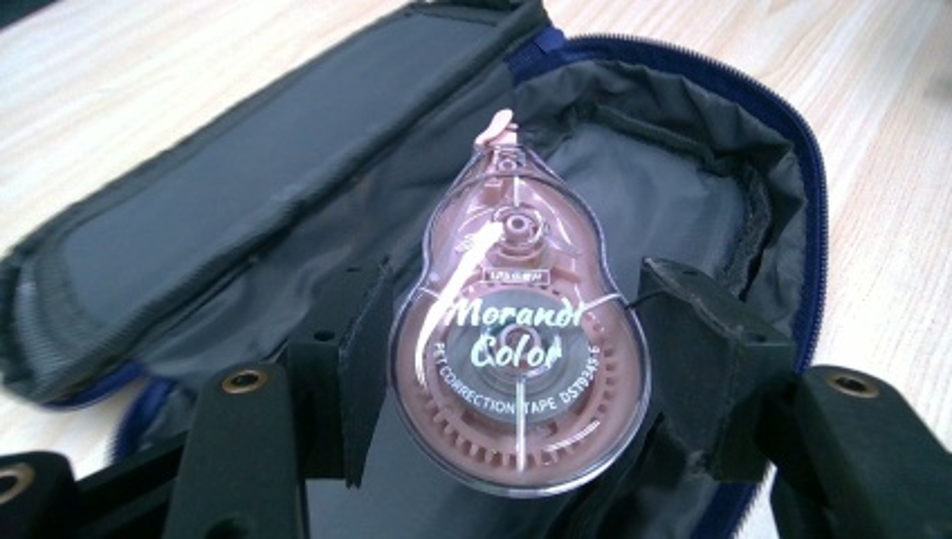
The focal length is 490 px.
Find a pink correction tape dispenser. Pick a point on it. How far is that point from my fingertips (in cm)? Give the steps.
Where the fingertips would meet: at (517, 302), depth ≈ 11.4 cm
Pink correction tape dispenser: at (519, 353), depth ≈ 7.8 cm
Forward = object depth - fingertip depth = 7.8 - 11.4 = -3.6 cm
Right of the fingertips ≈ -0.3 cm
Down from the fingertips ≈ 0.6 cm
Total distance = sqrt(forward^2 + right^2 + down^2) = sqrt((-3.6)^2 + (-0.3)^2 + 0.6^2) = 3.7 cm
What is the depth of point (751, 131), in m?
0.167
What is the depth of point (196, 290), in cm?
14.1
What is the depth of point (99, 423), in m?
0.157
